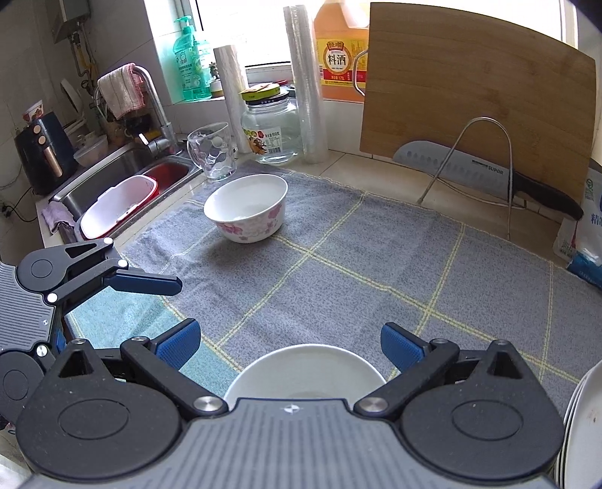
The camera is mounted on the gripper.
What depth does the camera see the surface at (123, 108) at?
The camera sees the surface at (123, 108) at a depth of 0.547 m.

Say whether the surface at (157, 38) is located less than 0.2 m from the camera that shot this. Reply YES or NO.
NO

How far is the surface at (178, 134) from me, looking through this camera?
The surface at (178, 134) appears at a camera distance of 0.811 m.

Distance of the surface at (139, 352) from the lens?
From the look of it, the surface at (139, 352) is 0.075 m from the camera.

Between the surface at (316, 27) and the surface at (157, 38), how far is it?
The 3D distance between the surface at (157, 38) and the surface at (316, 27) comes to 0.553 m.

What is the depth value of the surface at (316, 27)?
Seen from the camera, the surface at (316, 27) lies at a depth of 0.371 m.

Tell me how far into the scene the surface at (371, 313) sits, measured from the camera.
The picture puts the surface at (371, 313) at a depth of 0.263 m.

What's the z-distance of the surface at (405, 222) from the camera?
In this image, the depth of the surface at (405, 222) is roughly 0.348 m.

